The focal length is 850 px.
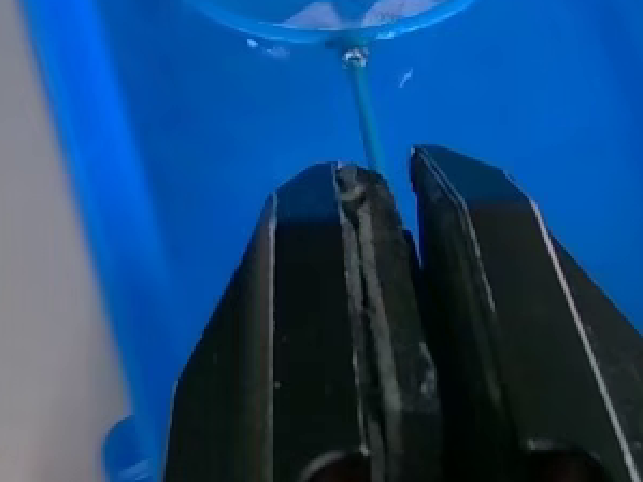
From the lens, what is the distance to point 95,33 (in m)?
0.137

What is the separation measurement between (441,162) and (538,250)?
16 mm

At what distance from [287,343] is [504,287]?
0.058 feet

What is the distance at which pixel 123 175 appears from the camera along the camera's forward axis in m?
0.130

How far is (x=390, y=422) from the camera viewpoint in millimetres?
60

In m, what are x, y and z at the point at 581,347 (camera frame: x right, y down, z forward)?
(0.020, 0.008, 0.064)

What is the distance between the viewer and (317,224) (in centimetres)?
7.5

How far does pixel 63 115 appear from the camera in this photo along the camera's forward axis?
0.132m

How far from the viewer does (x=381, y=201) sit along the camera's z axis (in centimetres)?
8.0

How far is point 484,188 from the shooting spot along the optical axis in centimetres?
7.7

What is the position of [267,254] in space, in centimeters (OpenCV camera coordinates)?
(-0.5, 0.1, 7.2)

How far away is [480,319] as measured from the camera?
6.5cm

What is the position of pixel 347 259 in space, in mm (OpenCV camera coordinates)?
(2, 1, 71)

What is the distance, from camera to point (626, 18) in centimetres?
23.7
